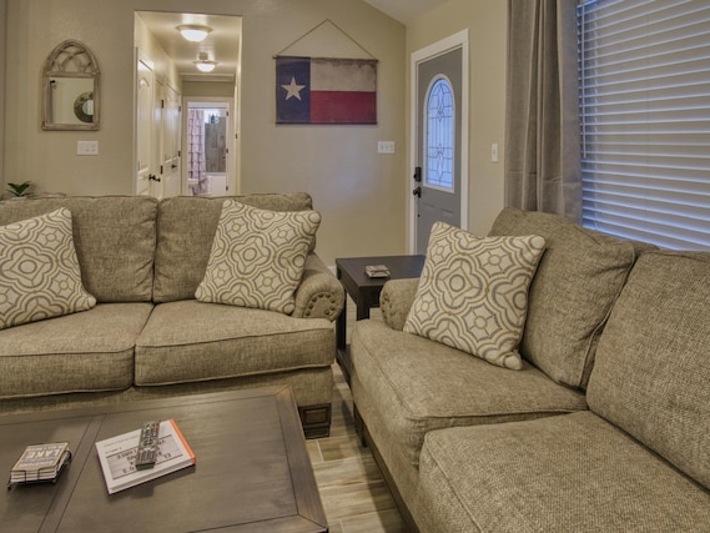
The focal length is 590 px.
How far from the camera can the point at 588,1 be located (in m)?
2.69

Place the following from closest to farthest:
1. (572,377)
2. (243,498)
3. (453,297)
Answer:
(243,498), (572,377), (453,297)

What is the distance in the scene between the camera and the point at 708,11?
6.75 ft

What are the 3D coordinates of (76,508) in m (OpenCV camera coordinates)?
(-0.59, 0.52, 1.27)

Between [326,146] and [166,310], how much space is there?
2992 millimetres

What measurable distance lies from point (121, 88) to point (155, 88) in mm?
1621

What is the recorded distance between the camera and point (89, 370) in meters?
2.18

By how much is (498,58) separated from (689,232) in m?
1.92

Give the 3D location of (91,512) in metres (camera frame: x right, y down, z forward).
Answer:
(-0.56, 0.52, 1.25)

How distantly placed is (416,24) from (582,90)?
2.69 m

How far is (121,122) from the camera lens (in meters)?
4.94

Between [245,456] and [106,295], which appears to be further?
[106,295]

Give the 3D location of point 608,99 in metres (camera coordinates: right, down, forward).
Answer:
(1.14, -0.75, 2.63)

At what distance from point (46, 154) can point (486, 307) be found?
4.17m

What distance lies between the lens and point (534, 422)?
162cm

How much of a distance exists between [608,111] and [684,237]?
726 millimetres

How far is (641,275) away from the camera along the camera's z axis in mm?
1713

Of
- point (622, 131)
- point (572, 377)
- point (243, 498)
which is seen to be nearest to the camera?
point (243, 498)

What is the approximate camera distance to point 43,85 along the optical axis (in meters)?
4.73

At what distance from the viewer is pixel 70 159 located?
4869 millimetres

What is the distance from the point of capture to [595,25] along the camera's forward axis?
268 cm

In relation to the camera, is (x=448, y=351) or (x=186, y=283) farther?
(x=186, y=283)

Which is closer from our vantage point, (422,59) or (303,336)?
(303,336)
